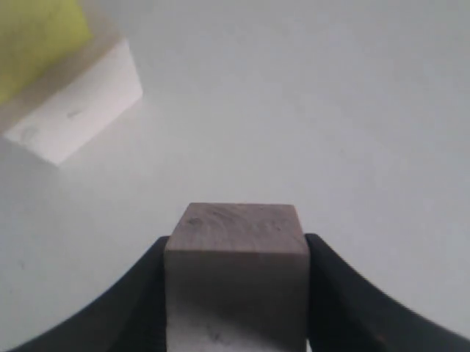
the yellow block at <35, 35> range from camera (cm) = 16.3
